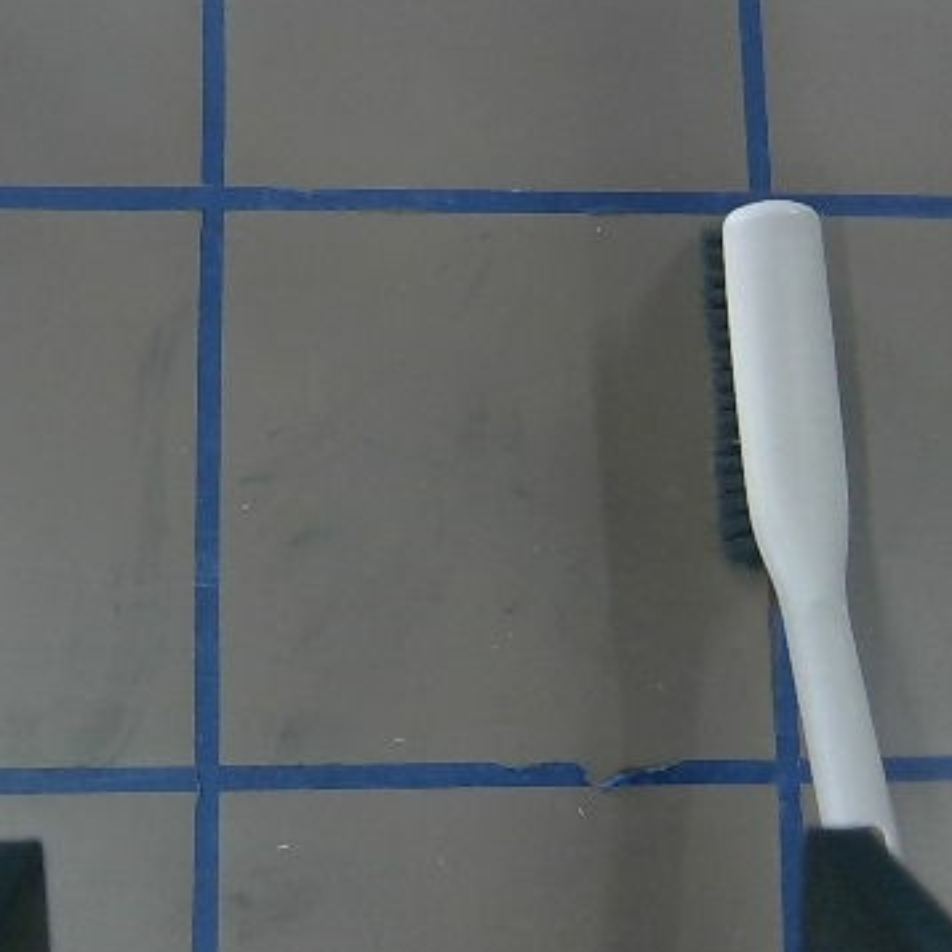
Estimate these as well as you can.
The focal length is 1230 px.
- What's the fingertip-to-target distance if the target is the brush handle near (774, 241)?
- 14.9 inches
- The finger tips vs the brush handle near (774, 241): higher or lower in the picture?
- lower
